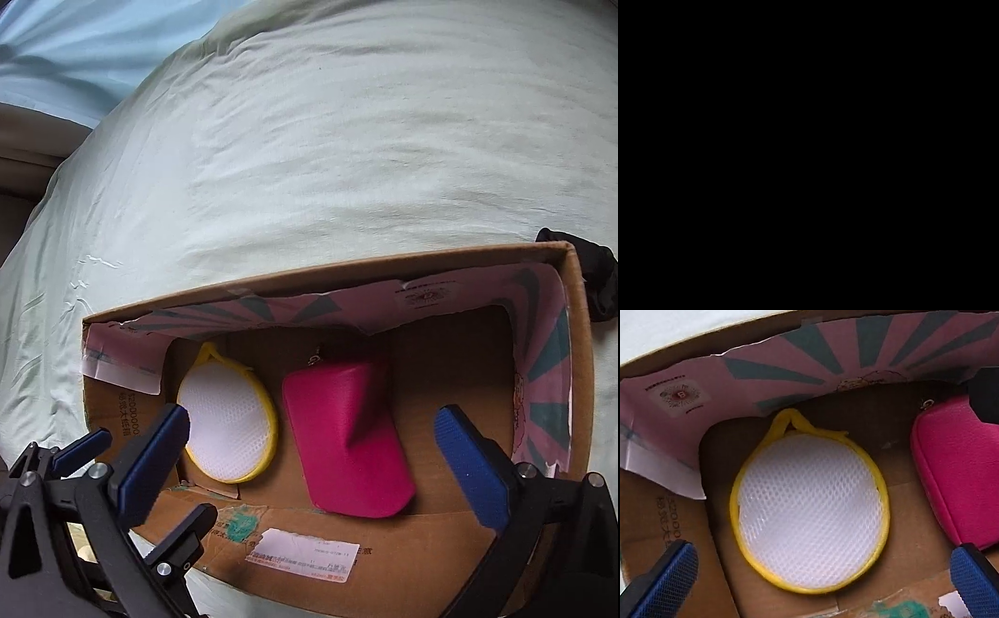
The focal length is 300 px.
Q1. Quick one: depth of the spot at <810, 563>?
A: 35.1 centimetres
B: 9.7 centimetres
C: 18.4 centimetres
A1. C

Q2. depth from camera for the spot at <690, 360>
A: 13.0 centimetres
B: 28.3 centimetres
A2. A

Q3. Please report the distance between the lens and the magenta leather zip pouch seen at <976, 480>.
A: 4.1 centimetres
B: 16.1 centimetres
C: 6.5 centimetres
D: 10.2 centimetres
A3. B

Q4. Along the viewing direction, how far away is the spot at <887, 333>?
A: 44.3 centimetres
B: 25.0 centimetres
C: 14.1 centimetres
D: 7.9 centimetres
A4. C

